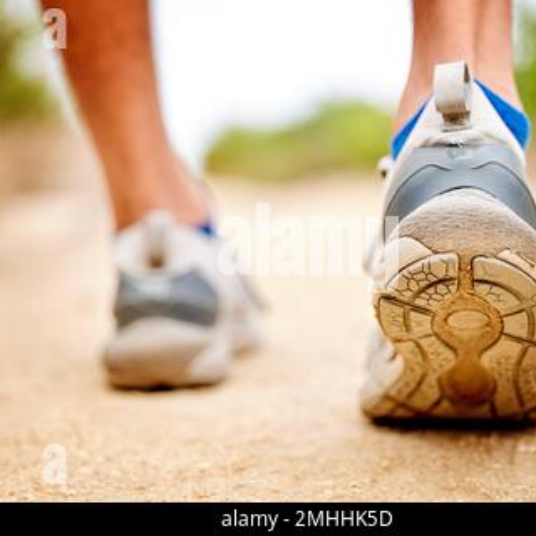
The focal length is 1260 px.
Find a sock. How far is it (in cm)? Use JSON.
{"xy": [496, 103], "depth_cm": 65.0}
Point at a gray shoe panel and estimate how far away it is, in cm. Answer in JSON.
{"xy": [459, 175], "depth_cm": 61.1}
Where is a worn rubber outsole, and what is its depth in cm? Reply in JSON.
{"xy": [461, 337], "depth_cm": 61.2}
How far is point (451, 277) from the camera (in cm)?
58.1
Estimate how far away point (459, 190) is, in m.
0.603
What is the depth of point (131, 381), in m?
0.807
